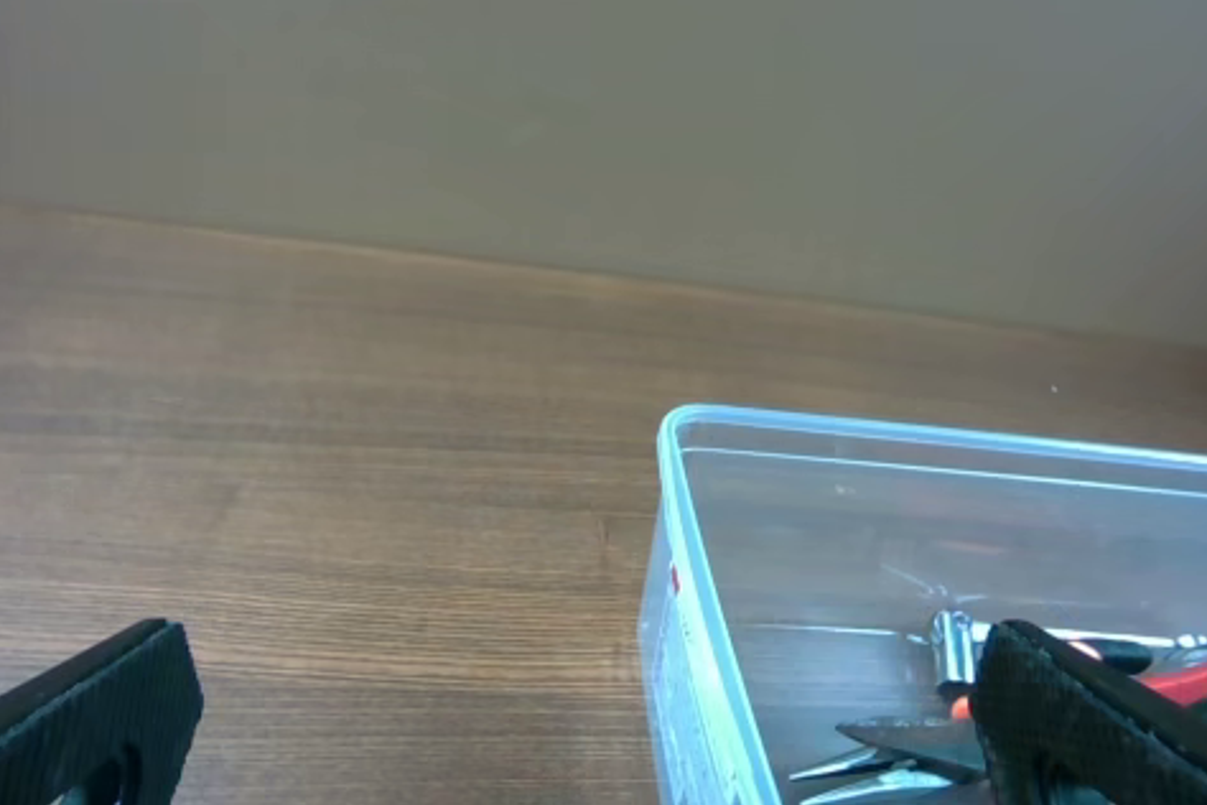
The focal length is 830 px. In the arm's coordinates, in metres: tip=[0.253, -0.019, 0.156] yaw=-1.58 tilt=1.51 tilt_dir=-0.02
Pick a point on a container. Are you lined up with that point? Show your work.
Container: at (849, 523)
Where the gripper would land if lowered vertically: below the picture
Gap right in the picture ≈ 0.121 m
Gap up in the picture ≈ 0.183 m
Picture right, in the arm's axes = (cos(yaw), sin(yaw)) = (cos(-1.58), sin(-1.58)) = (-0.009, -1.000)
Picture up, in the arm's axes = (-sin(yaw), cos(yaw)) = (1.000, -0.009)
Move = gap right × picture right + gap up × picture up = 0.121 × (-0.009, -1.000) + 0.183 × (1.000, -0.009) = (0.182, -0.123) m
Goal = tip + move = (0.253, -0.019) + (0.182, -0.123) = (0.435, -0.142) m
Distance to move = √(0.182² + (-0.123)²) = 0.220 m
Lined up (within 0.02 m)? 0.220 ≥ 0.02, so no
